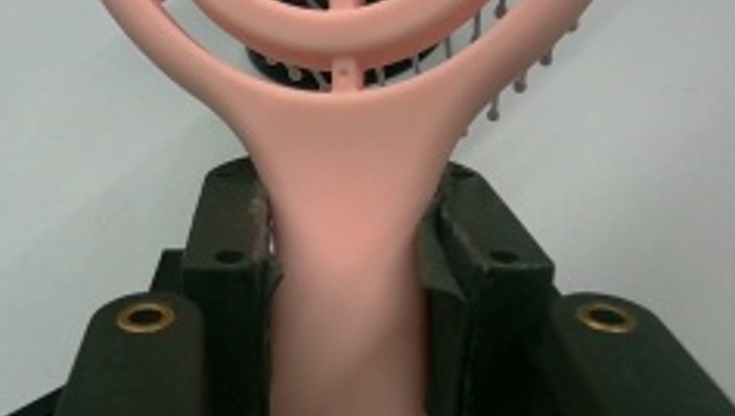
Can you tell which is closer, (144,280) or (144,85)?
(144,280)

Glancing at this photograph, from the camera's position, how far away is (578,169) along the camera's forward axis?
0.218 meters

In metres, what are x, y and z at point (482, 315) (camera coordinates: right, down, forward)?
(0.013, 0.012, 0.077)

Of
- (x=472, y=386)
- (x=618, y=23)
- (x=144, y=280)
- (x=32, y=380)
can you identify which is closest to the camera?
(x=472, y=386)

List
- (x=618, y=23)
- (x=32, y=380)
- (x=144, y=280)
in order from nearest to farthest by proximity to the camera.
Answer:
(x=32, y=380)
(x=144, y=280)
(x=618, y=23)

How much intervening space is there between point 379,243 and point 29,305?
15.9 cm

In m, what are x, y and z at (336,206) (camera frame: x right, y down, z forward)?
(-0.005, 0.000, 0.095)

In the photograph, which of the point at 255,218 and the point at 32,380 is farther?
the point at 32,380

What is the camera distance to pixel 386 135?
97 millimetres

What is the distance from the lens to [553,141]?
228 mm

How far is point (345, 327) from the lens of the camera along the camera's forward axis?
0.091 metres

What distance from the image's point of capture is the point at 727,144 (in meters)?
0.219

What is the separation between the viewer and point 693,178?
8.29 inches

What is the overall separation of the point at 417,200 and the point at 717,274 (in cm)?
12.7

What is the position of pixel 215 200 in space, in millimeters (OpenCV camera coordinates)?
(-22, -1, 94)

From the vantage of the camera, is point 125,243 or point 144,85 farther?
point 144,85

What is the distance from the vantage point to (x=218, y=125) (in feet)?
0.832

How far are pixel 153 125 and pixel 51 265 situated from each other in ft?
0.233

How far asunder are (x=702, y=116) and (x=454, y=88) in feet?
0.531

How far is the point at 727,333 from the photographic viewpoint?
175 millimetres

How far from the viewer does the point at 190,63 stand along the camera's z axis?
9.4 centimetres

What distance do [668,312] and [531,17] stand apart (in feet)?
0.376
